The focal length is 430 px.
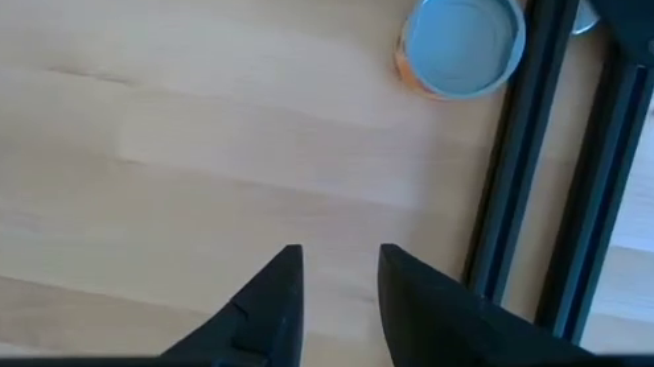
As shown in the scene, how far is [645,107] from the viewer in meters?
0.262

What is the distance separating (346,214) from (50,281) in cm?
20.5

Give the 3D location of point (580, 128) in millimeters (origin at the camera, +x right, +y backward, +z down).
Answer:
(158, -280, -34)

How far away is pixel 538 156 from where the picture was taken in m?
0.264

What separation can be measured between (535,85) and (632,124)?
6.2cm

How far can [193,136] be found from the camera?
0.882 ft

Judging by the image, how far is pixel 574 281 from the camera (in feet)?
0.907

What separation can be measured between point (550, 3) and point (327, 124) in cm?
14.3

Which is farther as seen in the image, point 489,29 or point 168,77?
point 168,77

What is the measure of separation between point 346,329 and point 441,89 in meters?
0.167

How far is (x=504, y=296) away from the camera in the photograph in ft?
0.957

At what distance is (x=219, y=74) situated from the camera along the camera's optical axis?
265mm

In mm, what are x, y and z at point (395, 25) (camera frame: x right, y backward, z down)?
(41, -267, -96)

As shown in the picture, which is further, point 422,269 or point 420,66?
point 420,66

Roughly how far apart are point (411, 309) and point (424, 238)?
0.697 ft

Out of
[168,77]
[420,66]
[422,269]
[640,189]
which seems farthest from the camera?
[640,189]

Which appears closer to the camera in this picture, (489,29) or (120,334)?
(489,29)

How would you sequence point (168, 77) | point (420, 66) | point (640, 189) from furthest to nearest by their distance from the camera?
point (640, 189), point (168, 77), point (420, 66)

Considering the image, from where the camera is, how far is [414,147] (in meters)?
0.278

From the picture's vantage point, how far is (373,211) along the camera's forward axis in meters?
0.282

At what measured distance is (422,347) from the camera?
0.249ft

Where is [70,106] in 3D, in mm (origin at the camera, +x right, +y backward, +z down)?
(-163, -262, -49)

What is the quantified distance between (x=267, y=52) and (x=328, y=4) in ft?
0.152
